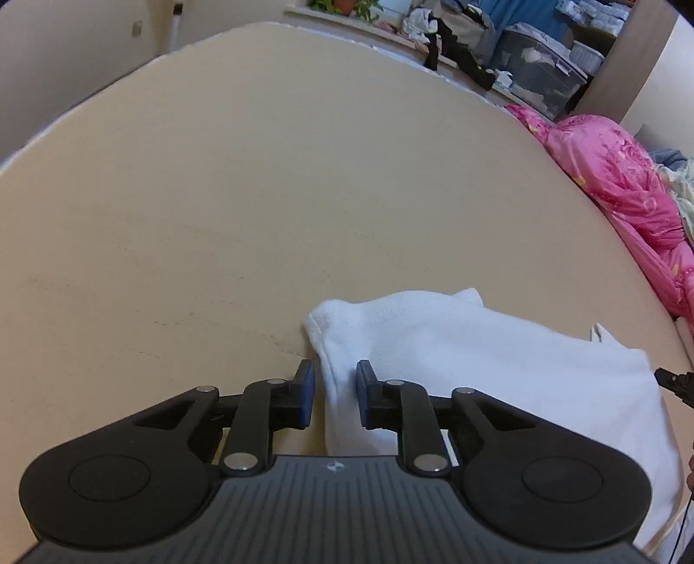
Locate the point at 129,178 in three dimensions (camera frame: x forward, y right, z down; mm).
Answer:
(236, -185, -101)

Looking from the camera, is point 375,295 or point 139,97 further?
point 139,97

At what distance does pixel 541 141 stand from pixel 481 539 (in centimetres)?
141.4

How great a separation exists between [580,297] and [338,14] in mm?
1863

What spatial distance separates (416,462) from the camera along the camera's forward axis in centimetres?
6.1

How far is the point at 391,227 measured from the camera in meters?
0.300

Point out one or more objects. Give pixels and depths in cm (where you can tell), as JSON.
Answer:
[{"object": "tan mattress", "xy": [260, 195], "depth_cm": 27.1}, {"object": "pink quilt", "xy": [616, 182]}, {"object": "small white shirt", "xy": [499, 365], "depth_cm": 20.2}]

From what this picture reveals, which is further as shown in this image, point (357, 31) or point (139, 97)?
point (357, 31)

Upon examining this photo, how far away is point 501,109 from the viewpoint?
1106 mm

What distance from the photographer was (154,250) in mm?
204

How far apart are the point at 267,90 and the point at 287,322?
0.404 meters

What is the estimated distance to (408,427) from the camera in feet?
0.254

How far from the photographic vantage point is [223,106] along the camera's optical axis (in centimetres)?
36.0

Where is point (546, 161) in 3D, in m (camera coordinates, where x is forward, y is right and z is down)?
(0.815, 0.670, -0.411)

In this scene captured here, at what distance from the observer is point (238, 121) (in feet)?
1.128

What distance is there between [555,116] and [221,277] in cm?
231.0

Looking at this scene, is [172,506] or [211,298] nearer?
[172,506]

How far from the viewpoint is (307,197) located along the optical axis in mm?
288
